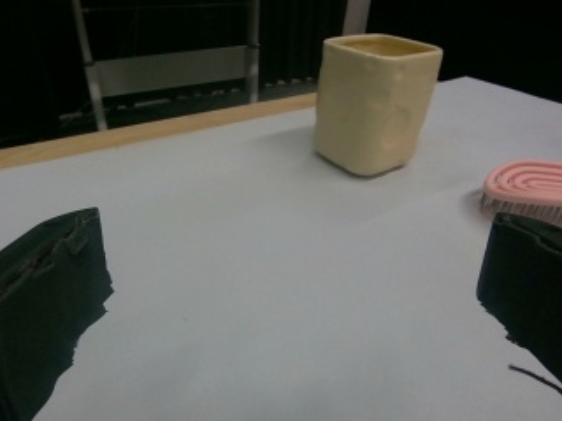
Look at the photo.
is the cup at [374, 100] thinner than 2 inches across
No
length the cup at [374, 100] please
[inches]
5.6
Guess how far the cup at [374, 100] is from the lens. [inches]
12.3
